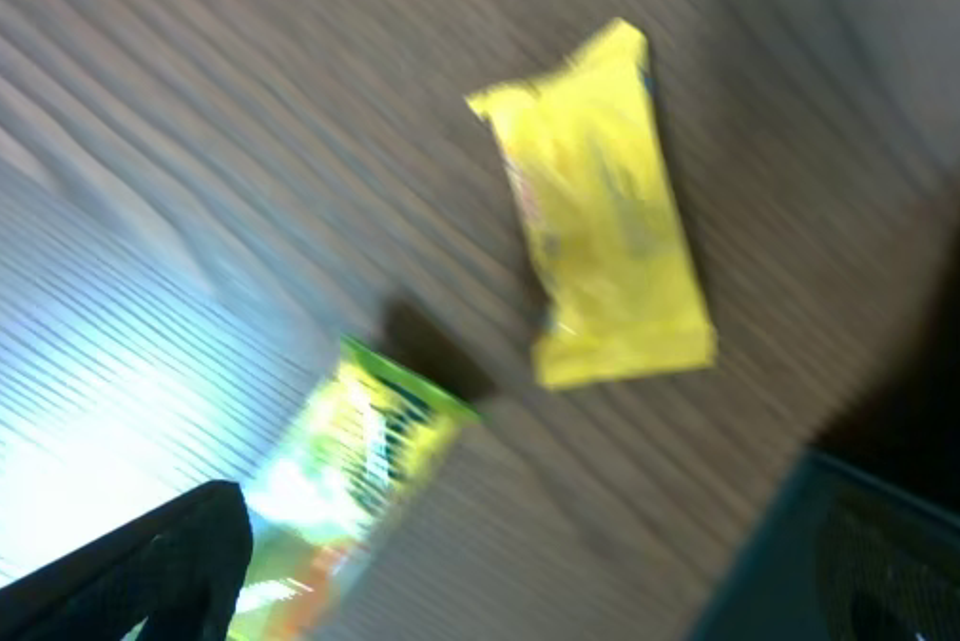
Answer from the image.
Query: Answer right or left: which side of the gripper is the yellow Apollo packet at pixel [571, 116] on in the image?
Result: right
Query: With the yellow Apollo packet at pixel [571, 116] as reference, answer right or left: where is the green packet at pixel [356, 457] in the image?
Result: left
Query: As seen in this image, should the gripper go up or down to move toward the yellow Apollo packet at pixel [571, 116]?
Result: up
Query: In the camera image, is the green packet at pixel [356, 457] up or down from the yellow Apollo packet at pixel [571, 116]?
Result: down
